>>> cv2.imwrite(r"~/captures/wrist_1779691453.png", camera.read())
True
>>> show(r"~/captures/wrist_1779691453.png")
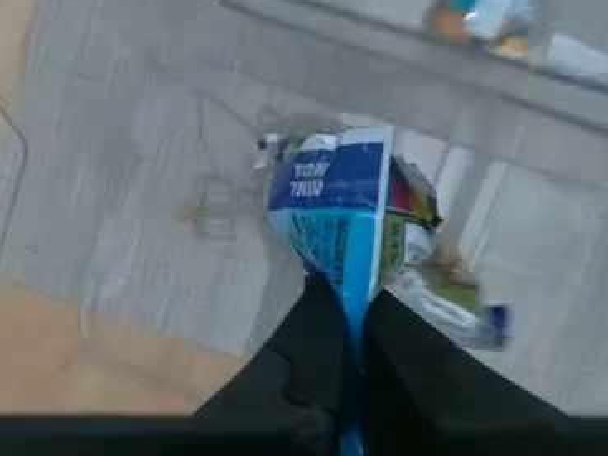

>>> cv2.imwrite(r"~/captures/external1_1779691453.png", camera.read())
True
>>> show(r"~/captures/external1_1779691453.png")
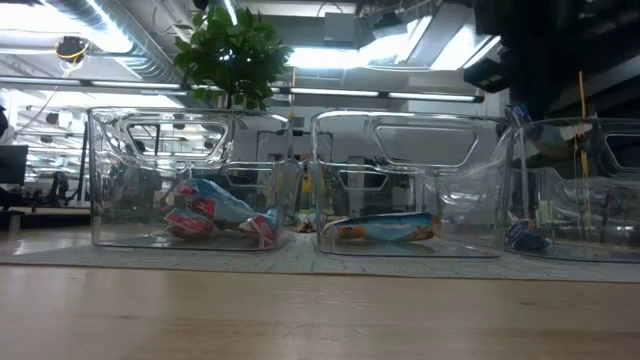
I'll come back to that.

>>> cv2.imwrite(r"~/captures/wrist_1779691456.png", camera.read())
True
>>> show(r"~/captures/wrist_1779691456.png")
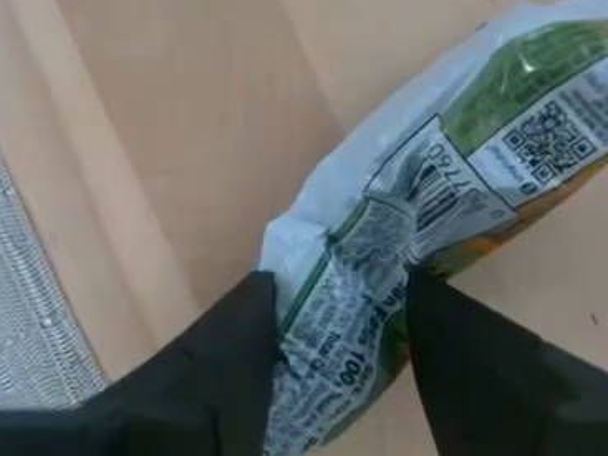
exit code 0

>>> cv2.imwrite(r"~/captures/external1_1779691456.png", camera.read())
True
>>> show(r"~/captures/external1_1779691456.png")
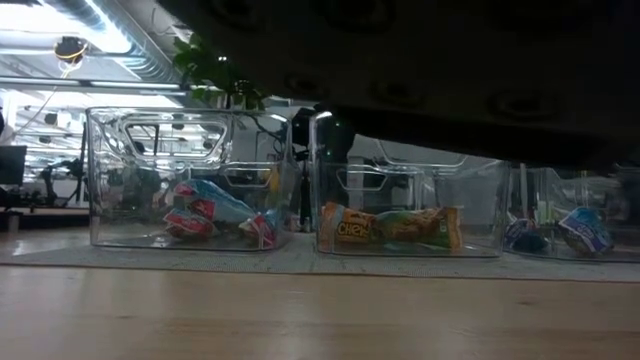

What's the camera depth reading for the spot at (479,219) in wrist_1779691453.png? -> Around 21.2 cm.
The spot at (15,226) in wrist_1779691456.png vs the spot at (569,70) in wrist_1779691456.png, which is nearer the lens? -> The spot at (569,70) in wrist_1779691456.png.
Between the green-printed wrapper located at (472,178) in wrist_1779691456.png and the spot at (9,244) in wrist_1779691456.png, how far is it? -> Around 10.5 cm.
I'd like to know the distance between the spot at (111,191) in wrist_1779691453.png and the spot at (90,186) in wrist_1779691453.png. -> Around 0.8 cm.
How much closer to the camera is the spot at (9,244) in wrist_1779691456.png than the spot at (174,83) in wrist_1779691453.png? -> 6.8 cm.
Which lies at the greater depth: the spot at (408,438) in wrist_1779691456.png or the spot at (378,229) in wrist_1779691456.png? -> The spot at (408,438) in wrist_1779691456.png.
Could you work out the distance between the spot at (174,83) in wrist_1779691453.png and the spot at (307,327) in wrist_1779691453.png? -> Around 14.1 cm.
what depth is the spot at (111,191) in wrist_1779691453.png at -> Around 19.4 cm.
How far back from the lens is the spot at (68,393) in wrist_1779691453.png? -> Around 20.0 cm.
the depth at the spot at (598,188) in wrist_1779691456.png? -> Around 10.2 cm.
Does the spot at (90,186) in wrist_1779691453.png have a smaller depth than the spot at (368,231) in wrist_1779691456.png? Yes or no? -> No.
